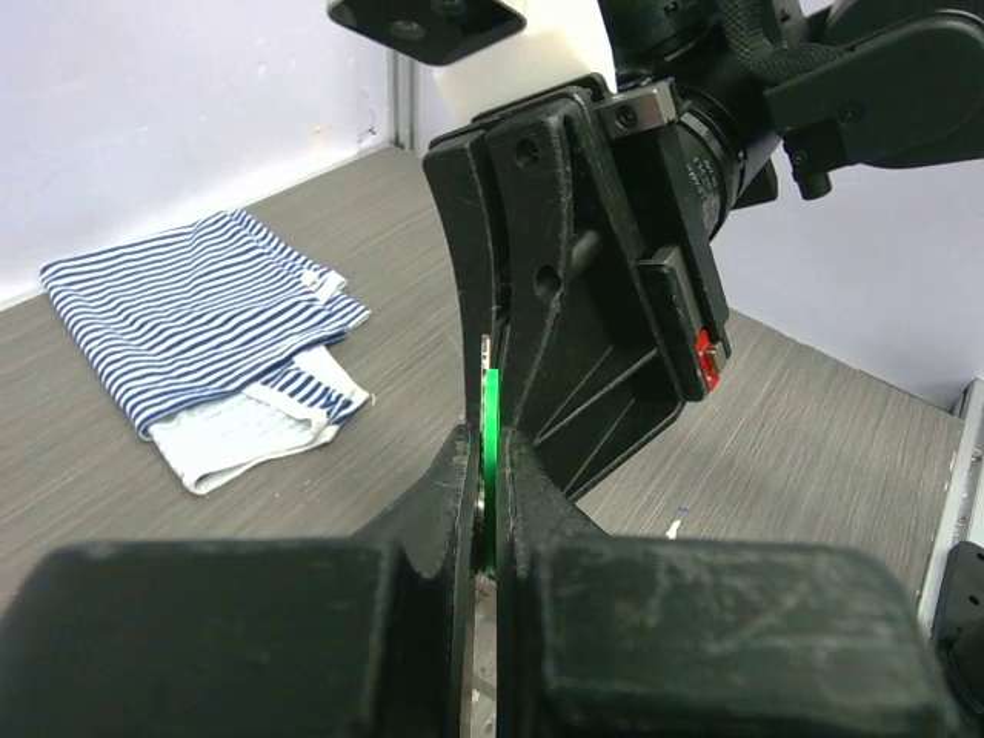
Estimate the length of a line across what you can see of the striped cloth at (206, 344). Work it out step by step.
Actual size ≈ 20.7 cm
Opposite edges: (105, 387), (341, 289)
Apparent size = sqrt((341 - 105)^2 + (387 - 289)^2) = 256 px
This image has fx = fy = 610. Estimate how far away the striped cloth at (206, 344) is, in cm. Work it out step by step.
Distance from the camera = focal length * actual size / apparent size = 610 * 20.7 / 256 = 49.3 cm
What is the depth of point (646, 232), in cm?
17.2
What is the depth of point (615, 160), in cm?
16.5
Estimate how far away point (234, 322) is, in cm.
51.1
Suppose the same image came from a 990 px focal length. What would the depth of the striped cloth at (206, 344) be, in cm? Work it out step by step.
Distance from the camera = focal length * actual size / apparent size = 990 * 20.7 / 256 = 80.1 cm
